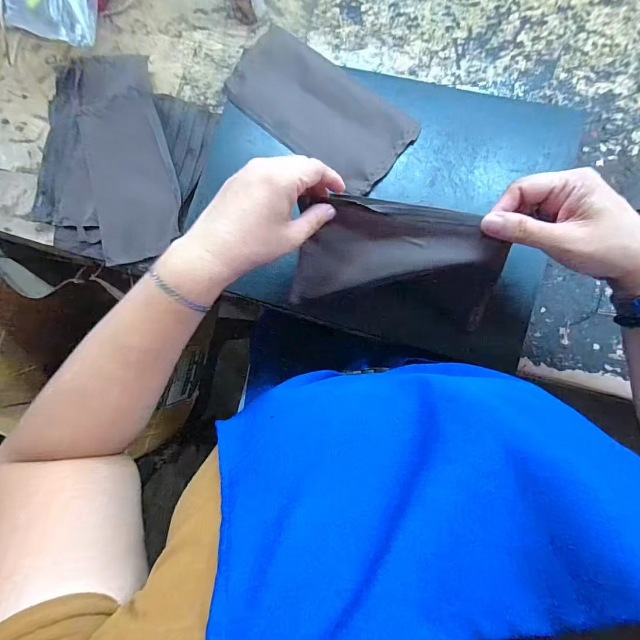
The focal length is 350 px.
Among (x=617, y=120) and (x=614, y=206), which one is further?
(x=617, y=120)

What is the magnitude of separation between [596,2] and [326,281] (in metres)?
0.471

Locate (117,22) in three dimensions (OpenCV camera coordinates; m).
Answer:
(-0.292, -0.429, 0.504)

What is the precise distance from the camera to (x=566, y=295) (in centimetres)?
38.1

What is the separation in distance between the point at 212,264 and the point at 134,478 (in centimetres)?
18.7

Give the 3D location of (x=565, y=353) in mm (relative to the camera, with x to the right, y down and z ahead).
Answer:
(266, 36, 378)

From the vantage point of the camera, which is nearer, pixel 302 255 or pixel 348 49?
pixel 302 255

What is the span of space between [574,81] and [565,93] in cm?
1.7

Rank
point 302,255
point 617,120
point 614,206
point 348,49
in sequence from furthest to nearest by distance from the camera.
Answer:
point 348,49 > point 617,120 > point 302,255 > point 614,206

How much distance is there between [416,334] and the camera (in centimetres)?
39.3

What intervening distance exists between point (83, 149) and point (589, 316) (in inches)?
25.77

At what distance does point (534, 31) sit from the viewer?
421mm

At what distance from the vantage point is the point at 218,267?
0.256m

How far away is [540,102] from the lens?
40.7cm

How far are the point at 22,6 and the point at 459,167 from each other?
52.5 cm

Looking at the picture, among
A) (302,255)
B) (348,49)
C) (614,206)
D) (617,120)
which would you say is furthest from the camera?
(348,49)

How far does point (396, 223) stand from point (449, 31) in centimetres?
31.8

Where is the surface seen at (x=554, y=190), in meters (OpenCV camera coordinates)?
(0.171, -0.095, 0.256)

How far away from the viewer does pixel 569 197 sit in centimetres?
25.1

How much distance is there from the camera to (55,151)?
0.477m

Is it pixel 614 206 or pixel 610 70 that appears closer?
pixel 614 206

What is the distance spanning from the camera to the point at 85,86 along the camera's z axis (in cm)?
47.6

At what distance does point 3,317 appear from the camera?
0.721 m
